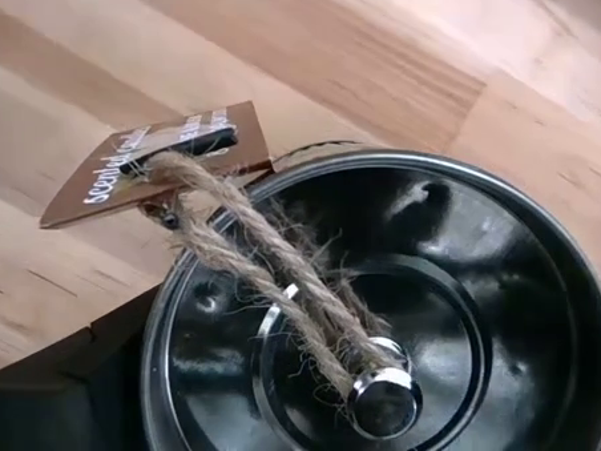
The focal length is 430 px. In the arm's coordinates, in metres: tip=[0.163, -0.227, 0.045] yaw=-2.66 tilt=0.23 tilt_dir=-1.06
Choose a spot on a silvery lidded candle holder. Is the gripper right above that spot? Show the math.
Silvery lidded candle holder: at (419, 265)
Where the gripper would land: (360, 288)
Offset right in the picture ≈ 0.008 m
Offset up in the picture ≈ 0.014 m
Picture right, in the arm's axes = (cos(yaw), sin(yaw)) = (cos(-2.66), sin(-2.66)) = (-0.886, -0.463)
Picture up, in the arm's axes = (-sin(yaw), cos(yaw)) = (0.463, -0.886)
Move = offset right * picture right + offset up * picture up = 0.008 * (-0.886, -0.463) + 0.014 * (0.463, -0.886) = (-0.001, -0.016) m
Goal = tip + move = (0.163, -0.227) + (-0.001, -0.016) = (0.162, -0.243) m
Length of the move = sqrt((-0.001)^2 + (-0.016)^2) = 0.016 m
Lined up (within 0.02 m)? 0.016 < 0.02, so yes
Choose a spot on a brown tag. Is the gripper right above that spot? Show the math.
Brown tag: at (128, 189)
Where the gripper would land: (360, 288)
Offset right in the picture ≈ -0.046 m
Offset up in the picture ≈ 0.026 m
Picture right, in the arm's axes = (cos(yaw), sin(yaw)) = (cos(-2.66), sin(-2.66)) = (-0.886, -0.463)
Picture up, in the arm's axes = (-sin(yaw), cos(yaw)) = (0.463, -0.886)
Move = offset right * picture right + offset up * picture up = -0.046 * (-0.886, -0.463) + 0.026 * (0.463, -0.886) = (0.053, -0.002) m
Goal = tip + move = (0.163, -0.227) + (0.053, -0.002) = (0.216, -0.229) m
Length of the move = sqrt(0.053^2 + (-0.002)^2) = 0.053 m
Lined up (within 0.02 m)? 0.053 >= 0.02, so no
